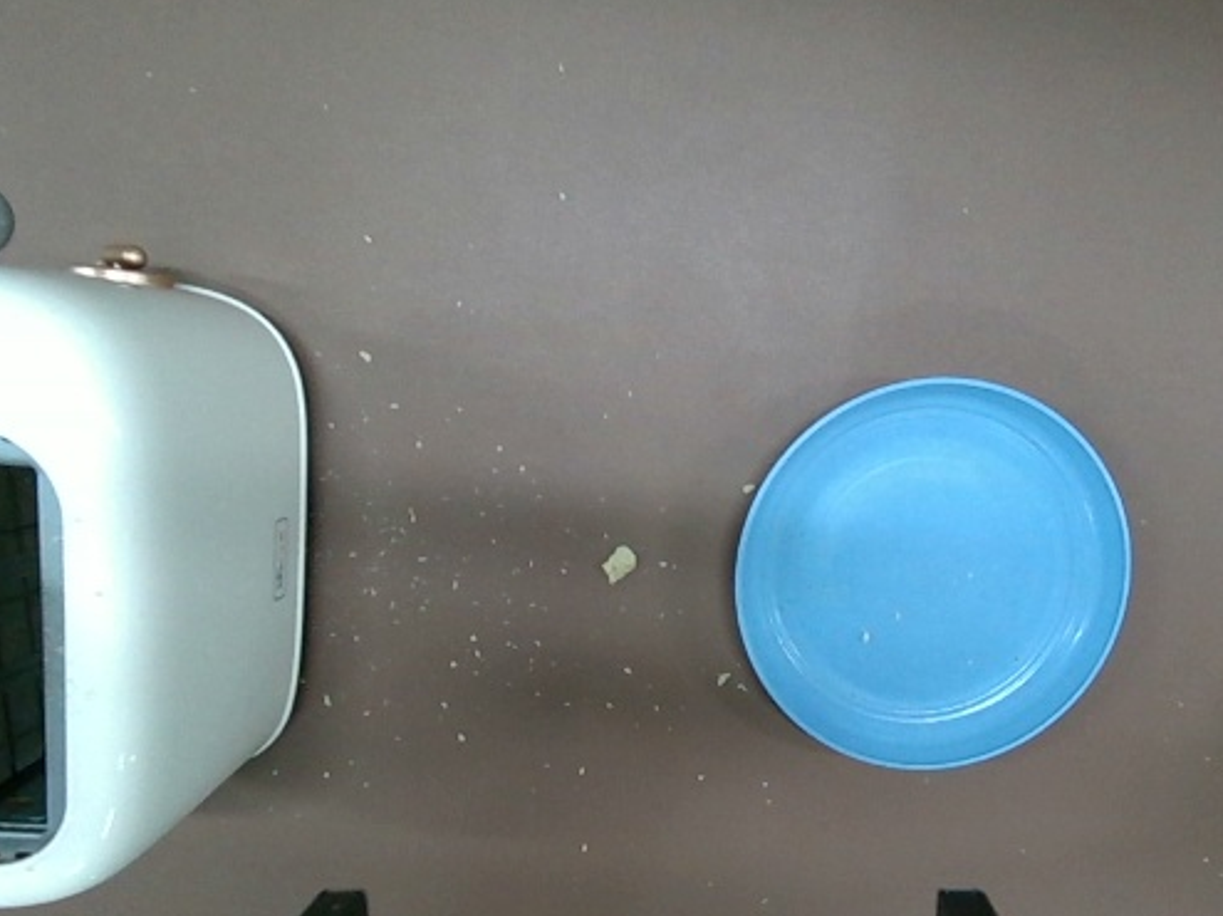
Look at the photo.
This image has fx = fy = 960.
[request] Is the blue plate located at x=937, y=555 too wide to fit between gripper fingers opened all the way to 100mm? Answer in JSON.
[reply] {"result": true}
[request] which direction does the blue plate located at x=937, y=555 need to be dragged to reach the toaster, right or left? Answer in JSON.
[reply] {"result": "left"}
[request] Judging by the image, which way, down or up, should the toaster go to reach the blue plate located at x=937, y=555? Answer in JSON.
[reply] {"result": "down"}
